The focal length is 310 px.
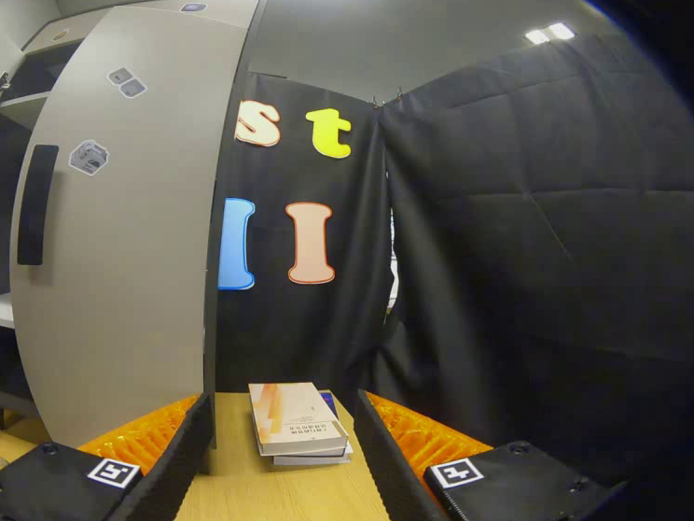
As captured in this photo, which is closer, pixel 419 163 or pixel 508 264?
pixel 508 264

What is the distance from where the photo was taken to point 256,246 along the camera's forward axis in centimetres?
85.0

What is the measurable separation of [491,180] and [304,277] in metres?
0.658

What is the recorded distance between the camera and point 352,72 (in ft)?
3.782

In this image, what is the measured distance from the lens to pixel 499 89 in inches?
27.84

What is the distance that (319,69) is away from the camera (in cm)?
107.9

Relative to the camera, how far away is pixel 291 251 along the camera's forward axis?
0.912 meters

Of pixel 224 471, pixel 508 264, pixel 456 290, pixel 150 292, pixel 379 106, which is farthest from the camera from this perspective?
pixel 379 106

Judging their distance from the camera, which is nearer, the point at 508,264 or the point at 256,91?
the point at 508,264

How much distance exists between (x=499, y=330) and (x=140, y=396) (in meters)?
0.806

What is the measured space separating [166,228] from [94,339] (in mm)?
194

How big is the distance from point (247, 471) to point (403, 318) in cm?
76.4

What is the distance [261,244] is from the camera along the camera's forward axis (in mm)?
859

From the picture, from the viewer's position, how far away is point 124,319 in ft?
0.943

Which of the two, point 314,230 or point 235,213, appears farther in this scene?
point 314,230

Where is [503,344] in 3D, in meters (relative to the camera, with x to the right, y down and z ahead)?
(0.428, 0.238, 0.690)

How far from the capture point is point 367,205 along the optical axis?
1.082 metres

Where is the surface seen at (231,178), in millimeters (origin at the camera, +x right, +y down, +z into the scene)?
(-335, -284, 813)

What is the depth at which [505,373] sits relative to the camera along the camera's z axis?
669 mm

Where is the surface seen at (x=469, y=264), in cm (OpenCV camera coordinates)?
(35.4, 1.0, 80.3)

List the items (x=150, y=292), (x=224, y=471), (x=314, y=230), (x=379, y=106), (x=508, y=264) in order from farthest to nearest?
(x=379, y=106) > (x=314, y=230) > (x=508, y=264) > (x=224, y=471) > (x=150, y=292)

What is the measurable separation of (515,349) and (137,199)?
0.861 metres

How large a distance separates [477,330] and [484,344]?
51 mm
